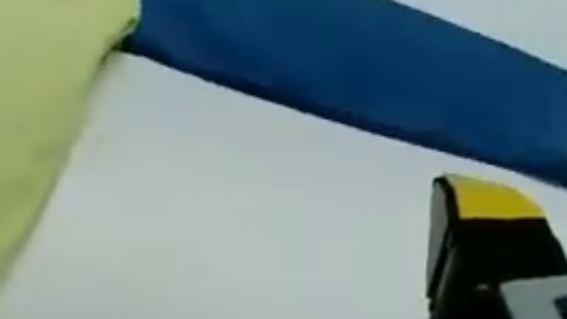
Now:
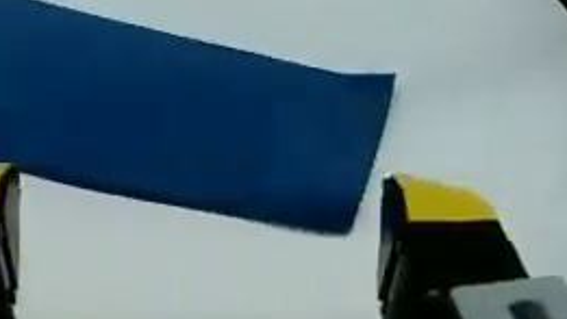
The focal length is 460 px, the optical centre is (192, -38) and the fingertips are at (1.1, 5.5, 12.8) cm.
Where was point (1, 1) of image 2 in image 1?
out of view
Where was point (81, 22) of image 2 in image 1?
out of view
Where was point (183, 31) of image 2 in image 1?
[434, 13]
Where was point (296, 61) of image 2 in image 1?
[536, 56]
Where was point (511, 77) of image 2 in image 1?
out of view
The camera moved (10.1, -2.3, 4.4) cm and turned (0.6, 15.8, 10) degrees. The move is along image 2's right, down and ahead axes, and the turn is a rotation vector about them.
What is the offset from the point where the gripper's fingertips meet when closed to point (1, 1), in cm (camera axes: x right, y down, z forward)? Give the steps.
In image 1: out of view, so can't triangulate
Estimated depth ≈ 31.5 cm
Right of the camera ≈ -14.0 cm
Down from the camera ≈ 2.9 cm
Offset = (right, down, depth) - fingertips = (-14.0, 2.9, 31.5) - (1.1, 5.5, 12.8) = (-15.1, -2.6, 18.7) cm
Would closing now pinch that exact spot? no
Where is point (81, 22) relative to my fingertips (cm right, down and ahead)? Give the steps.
In image 1: out of view, so can't triangulate
Estimated depth ≈ 28.6 cm
Right of the camera ≈ -7.1 cm
Down from the camera ≈ 3.9 cm
Offset = (right, down, depth) - fingertips = (-7.1, 3.9, 28.6) - (1.1, 5.5, 12.8) = (-8.2, -1.6, 15.8) cm
Would closing now pinch that exact spot? no
